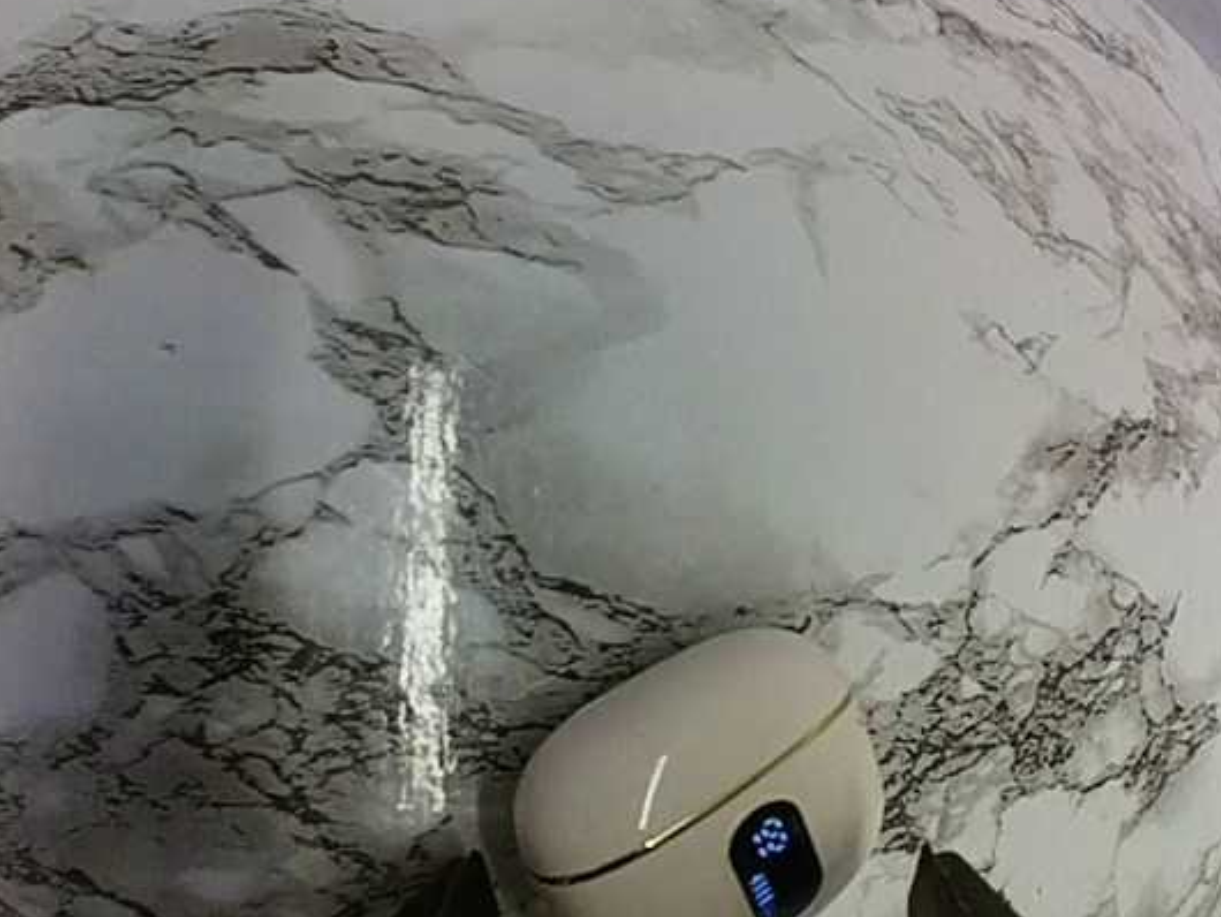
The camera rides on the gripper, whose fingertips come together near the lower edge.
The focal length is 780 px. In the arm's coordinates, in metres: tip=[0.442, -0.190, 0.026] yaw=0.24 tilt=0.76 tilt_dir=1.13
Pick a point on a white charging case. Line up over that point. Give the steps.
White charging case: at (699, 812)
Spot straight below the gripper: (704, 898)
Error right in the image ~ -0.003 m
Error up in the image ~ 0.014 m
Image right, in the arm's axes = (cos(yaw), sin(yaw)) = (cos(0.24), sin(0.24)) = (0.971, 0.238)
Image up, in the arm's axes = (-sin(yaw), cos(yaw)) = (-0.238, 0.971)
Move = error right * image right + error up * image up = -0.003 * (0.971, 0.238) + 0.014 * (-0.238, 0.971) = (-0.006, 0.013) m
New position = tip + move = (0.442, -0.190) + (-0.006, 0.013) = (0.436, -0.177) m
Distance to move = sqrt((-0.006)**2 + 0.013**2) = 0.014 m
Already lined up (within 0.02 m)? 0.014 < 0.02, so yes
